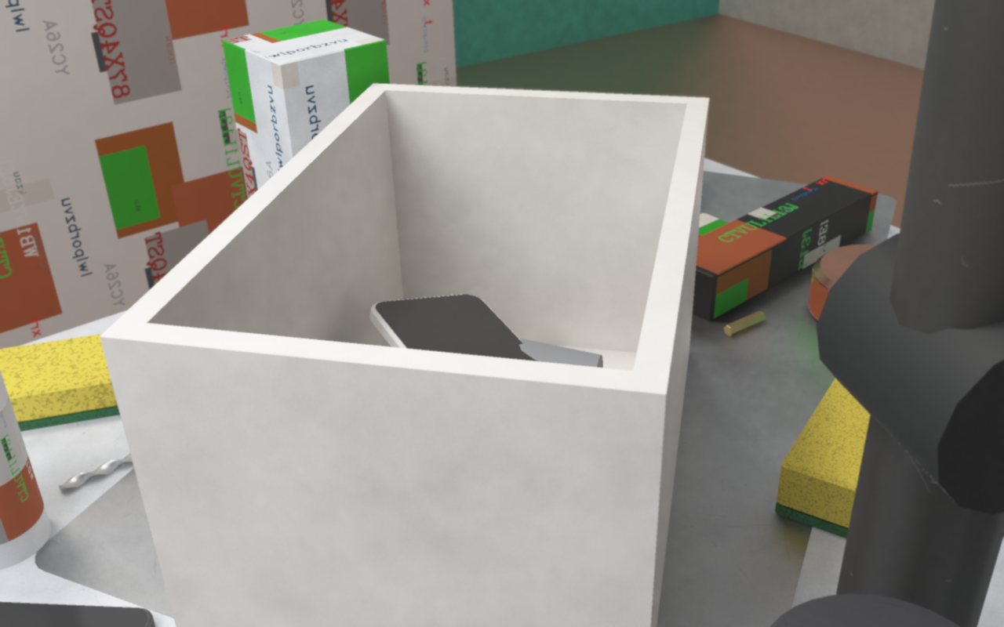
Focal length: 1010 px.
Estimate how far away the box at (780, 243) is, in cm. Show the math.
Actual size ≈ 5.6 cm
Edges: (760, 207), (795, 271)
Apparent size = √((795 - 760)² + (271 - 207)²) = 73 px
Depth = focal length × actual size / apparent size = 1010 × 5.6 / 73 = 77.5 cm
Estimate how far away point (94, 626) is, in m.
0.456
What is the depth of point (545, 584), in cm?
37.3
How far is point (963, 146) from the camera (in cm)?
26.5
